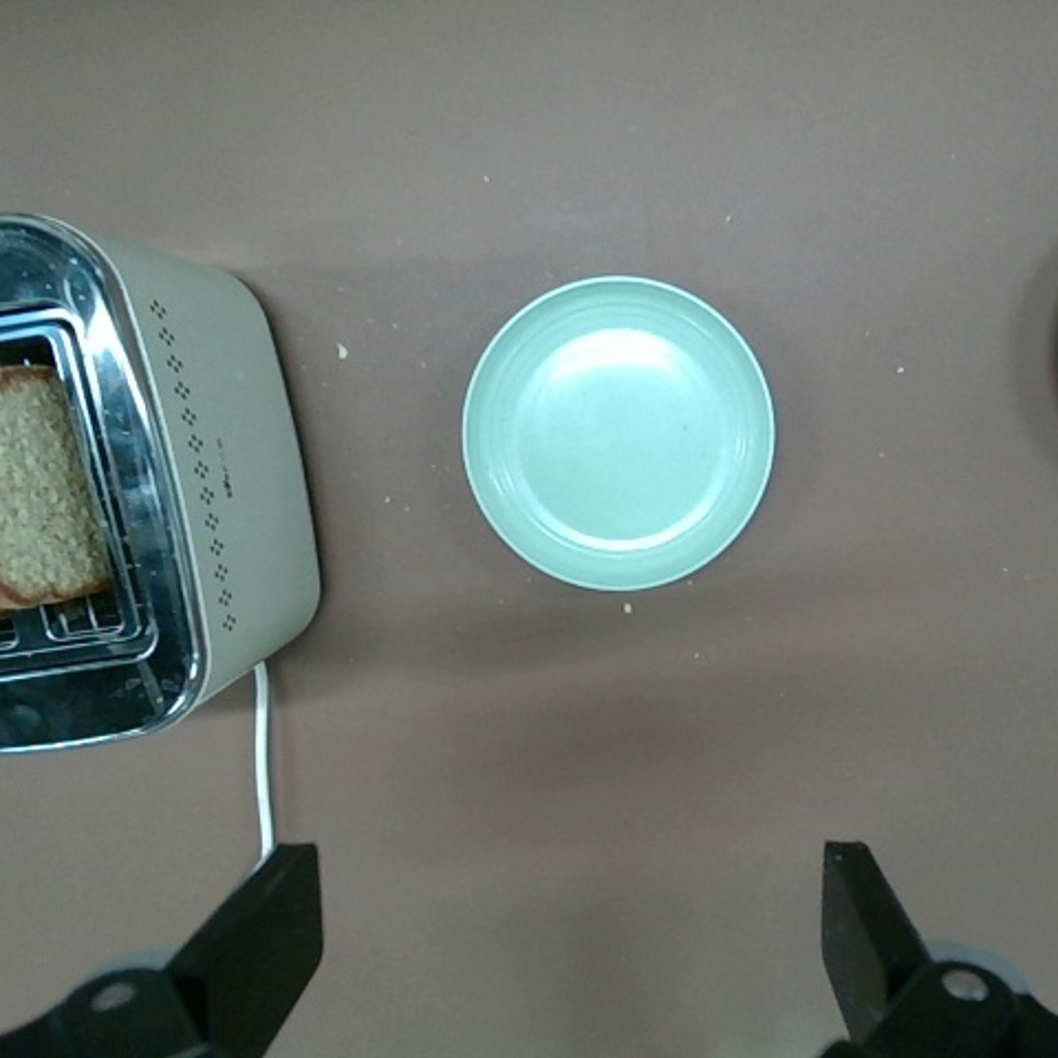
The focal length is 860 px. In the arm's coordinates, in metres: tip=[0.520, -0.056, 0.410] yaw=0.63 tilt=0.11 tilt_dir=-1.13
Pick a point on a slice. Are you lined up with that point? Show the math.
Slice: at (1, 479)
Where the gripper would land: (626, 513)
Gap right in the image ≈ -0.266 m
Gap up in the image ≈ 0.053 m
Image right, in the arm's axes = (cos(yaw), sin(yaw)) = (cos(0.63), sin(0.63)) = (0.808, 0.589)
Image up, in the arm's axes = (-sin(yaw), cos(yaw)) = (-0.589, 0.808)
Move = gap right * image right + gap up * image up = -0.266 * (0.808, 0.589) + 0.053 * (-0.589, 0.808) = (-0.246, -0.114) m
Goal = tip + move = (0.520, -0.056) + (-0.246, -0.114) = (0.274, -0.170) m
Length of the move = sqrt((-0.246)^2 + (-0.114)^2) = 0.271 m
Lined up (within 0.02 m)? 0.271 >= 0.02, so no
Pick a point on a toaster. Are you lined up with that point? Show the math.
Toaster: at (159, 342)
Where the gripper would land: (626, 513)
Gap right in the image ≈ -0.219 m
Gap up in the image ≈ 0.111 m
Image right, in the arm's axes = (cos(yaw), sin(yaw)) = (cos(0.63), sin(0.63)) = (0.808, 0.589)
Image up, in the arm's axes = (-sin(yaw), cos(yaw)) = (-0.589, 0.808)
Move = gap right * image right + gap up * image up = -0.219 * (0.808, 0.589) + 0.111 * (-0.589, 0.808) = (-0.242, -0.039) m
Goal = tip + move = (0.520, -0.056) + (-0.242, -0.039) = (0.278, -0.095) m
Length of the move = sqrt((-0.242)^2 + (-0.039)^2) = 0.245 m
Lined up (within 0.02 m)? 0.245 >= 0.02, so no
